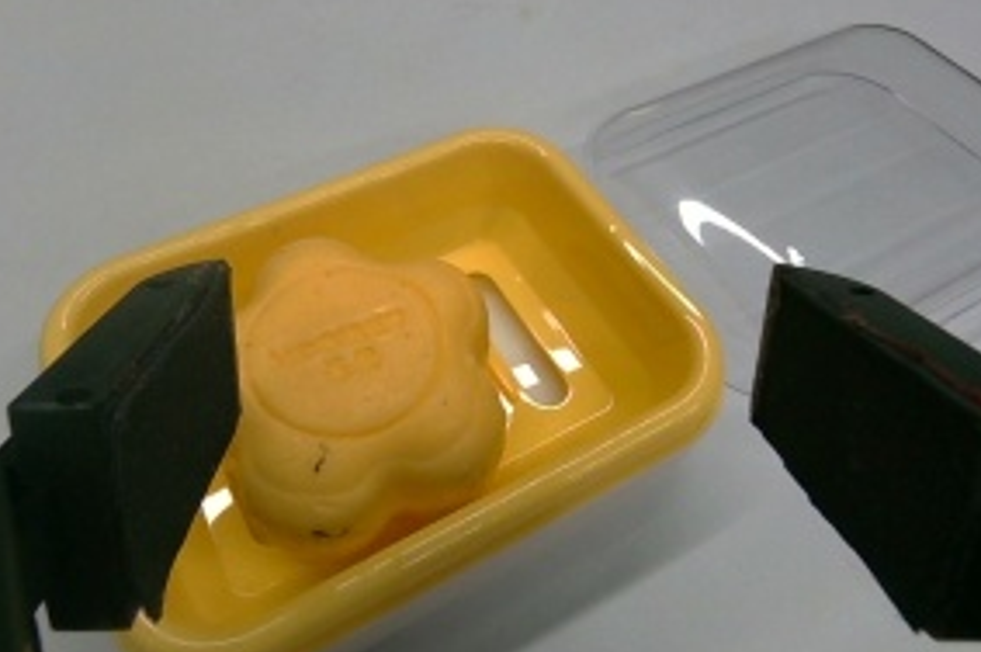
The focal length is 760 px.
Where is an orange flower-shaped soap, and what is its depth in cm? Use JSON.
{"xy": [362, 386], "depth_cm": 13.8}
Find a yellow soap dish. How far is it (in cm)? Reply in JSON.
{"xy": [660, 355], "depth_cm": 16.7}
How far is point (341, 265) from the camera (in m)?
0.15
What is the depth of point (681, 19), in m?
0.28
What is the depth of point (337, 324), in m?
0.15
